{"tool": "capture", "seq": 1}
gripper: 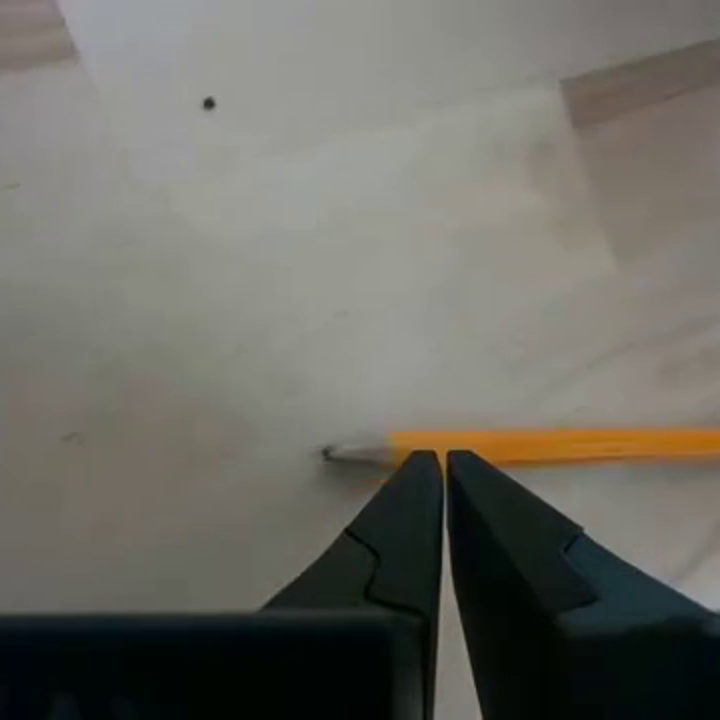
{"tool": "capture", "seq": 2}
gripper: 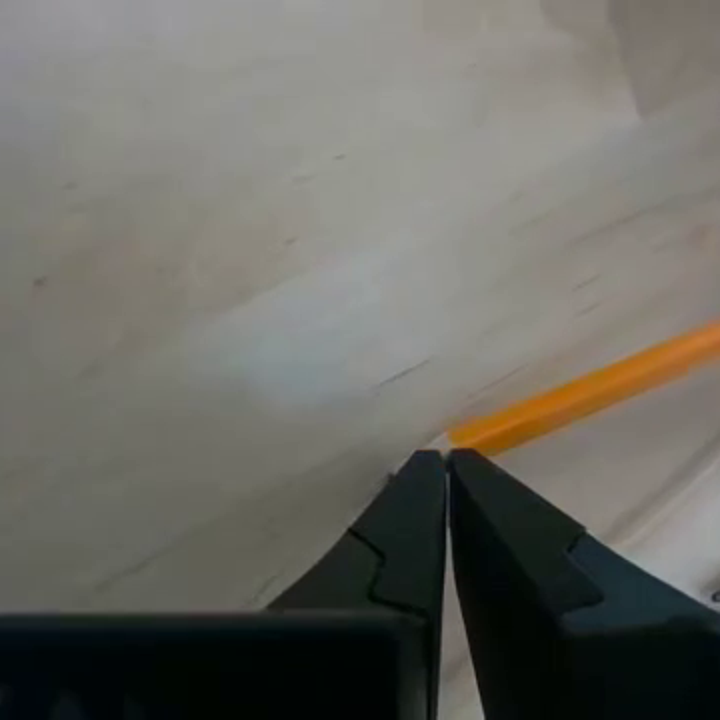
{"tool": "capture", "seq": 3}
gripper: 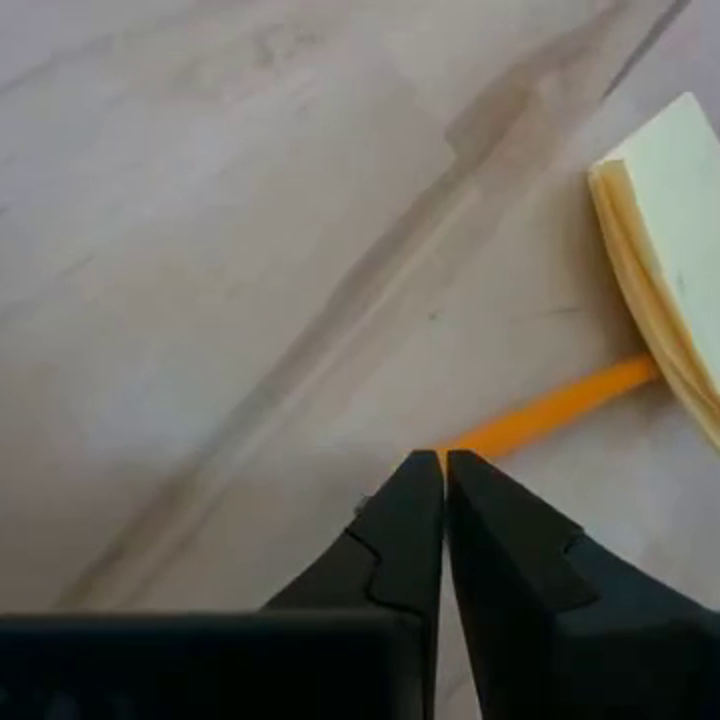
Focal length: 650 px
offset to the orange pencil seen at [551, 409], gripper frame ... 2 cm right, then 0 cm up, then 3 cm forward
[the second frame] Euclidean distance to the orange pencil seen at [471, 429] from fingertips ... 1 cm
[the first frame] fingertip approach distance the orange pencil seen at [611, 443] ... 3 cm
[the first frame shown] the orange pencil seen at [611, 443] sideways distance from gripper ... 4 cm right
